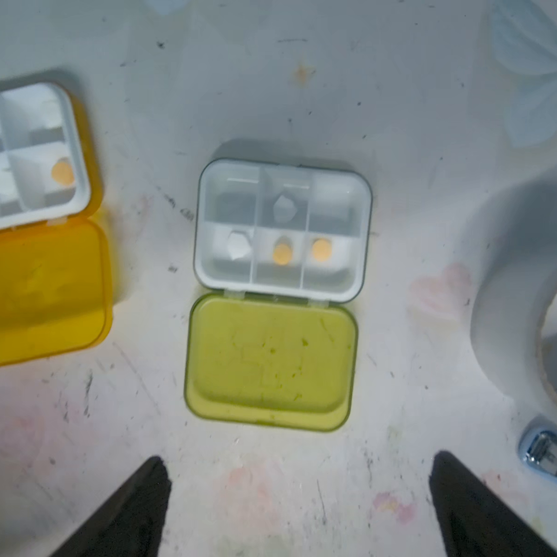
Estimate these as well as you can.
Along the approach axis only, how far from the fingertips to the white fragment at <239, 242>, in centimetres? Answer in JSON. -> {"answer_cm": 10.8}
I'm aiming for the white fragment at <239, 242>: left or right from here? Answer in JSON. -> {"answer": "left"}
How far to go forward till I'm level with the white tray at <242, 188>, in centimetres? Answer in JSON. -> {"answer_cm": 12.1}
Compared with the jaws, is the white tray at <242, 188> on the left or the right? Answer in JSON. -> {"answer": "left"}
